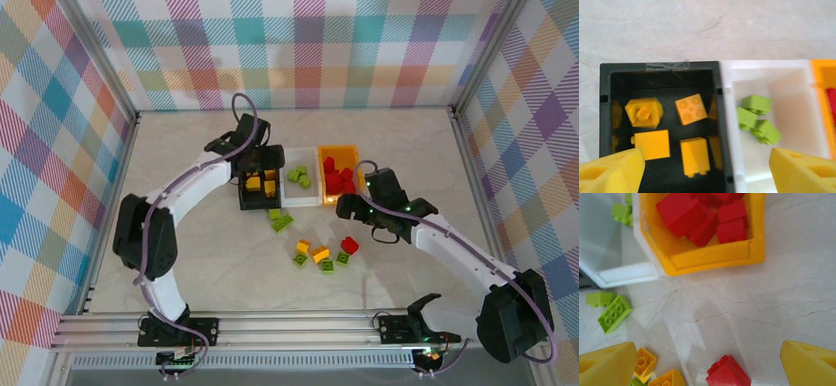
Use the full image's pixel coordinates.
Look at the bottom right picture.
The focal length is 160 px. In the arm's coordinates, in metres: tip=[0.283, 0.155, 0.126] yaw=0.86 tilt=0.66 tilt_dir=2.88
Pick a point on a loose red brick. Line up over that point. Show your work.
Loose red brick: pixel (728, 374)
Going straight down, the gripper lands at: (737, 328)
Gap right in the picture: about -0.006 m
Gap up in the picture: about -0.046 m
Picture right, in the arm's axes = (cos(yaw), sin(yaw)) = (cos(0.86), sin(0.86)) = (0.652, 0.758)
Picture up, in the arm's axes = (-sin(yaw), cos(yaw)) = (-0.758, 0.652)
Move = gap right * picture right + gap up * picture up = -0.006 * (0.652, 0.758) + (-0.046) * (-0.758, 0.652) = (0.031, -0.035) m
New position = tip + move = (0.283, 0.155) + (0.031, -0.035) = (0.314, 0.120) m
Length of the move = sqrt(0.031^2 + (-0.035)^2) = 0.047 m
Lined up to begin with (within 0.02 m)? 0.047 >= 0.02, so no
